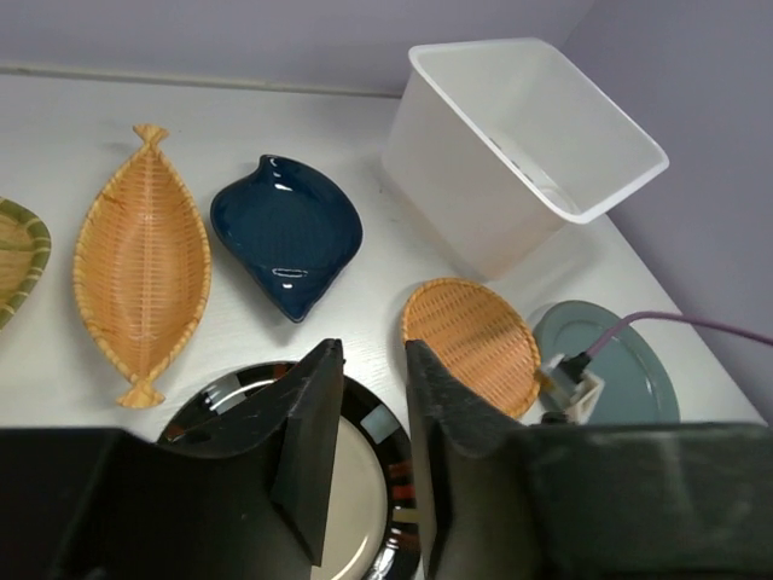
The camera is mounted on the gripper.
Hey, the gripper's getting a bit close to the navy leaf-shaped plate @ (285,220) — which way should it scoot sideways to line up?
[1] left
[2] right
1
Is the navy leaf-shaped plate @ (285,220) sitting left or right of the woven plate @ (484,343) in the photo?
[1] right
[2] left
2
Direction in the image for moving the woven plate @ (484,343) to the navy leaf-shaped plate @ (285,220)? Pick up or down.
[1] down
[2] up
2
